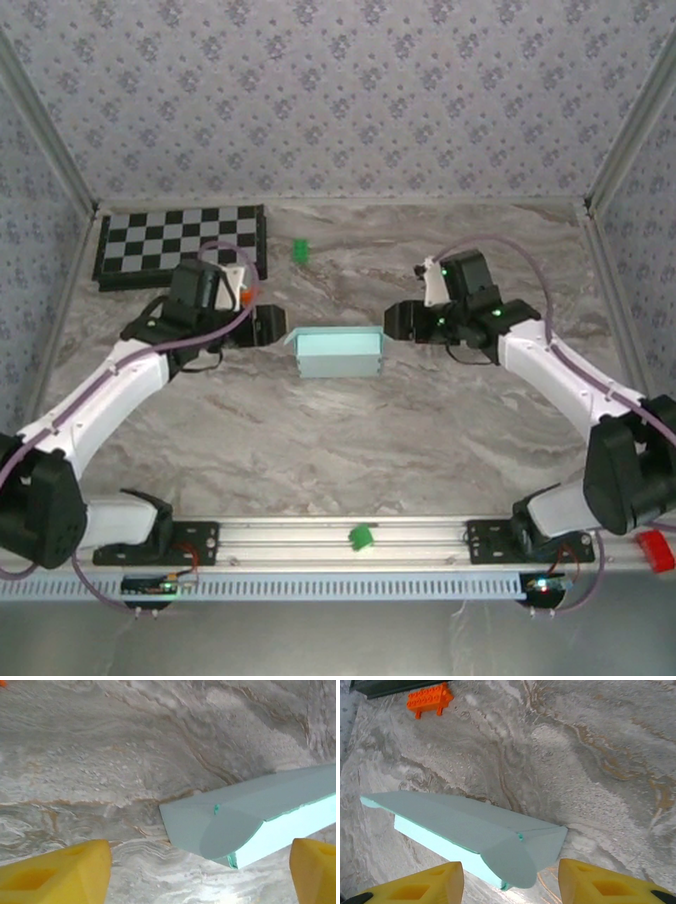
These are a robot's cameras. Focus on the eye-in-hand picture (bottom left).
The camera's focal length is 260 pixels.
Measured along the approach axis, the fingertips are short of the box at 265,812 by 4.8 cm.
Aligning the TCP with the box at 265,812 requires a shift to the right.
